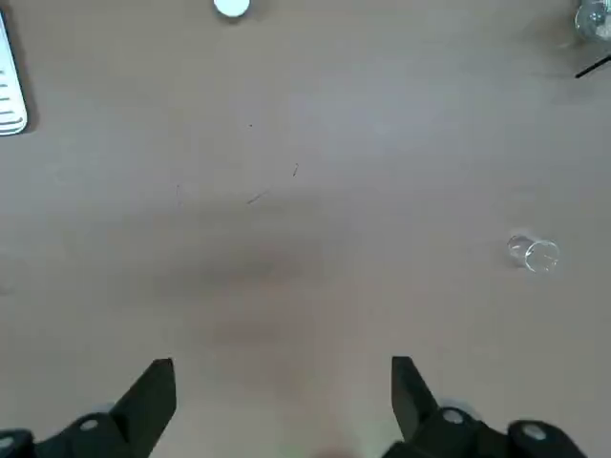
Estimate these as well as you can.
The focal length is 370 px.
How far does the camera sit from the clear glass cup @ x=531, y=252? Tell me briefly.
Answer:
The depth at the clear glass cup @ x=531, y=252 is 59.5 centimetres.
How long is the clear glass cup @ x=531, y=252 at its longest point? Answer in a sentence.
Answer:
The estimated length of the clear glass cup @ x=531, y=252 is 8.1 centimetres.
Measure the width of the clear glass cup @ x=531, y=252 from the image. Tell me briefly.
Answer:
Measured across, the clear glass cup @ x=531, y=252 comes to 5.2 centimetres.
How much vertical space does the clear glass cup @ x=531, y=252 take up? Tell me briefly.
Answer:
The clear glass cup @ x=531, y=252 rises 2.1 centimetres from the table.
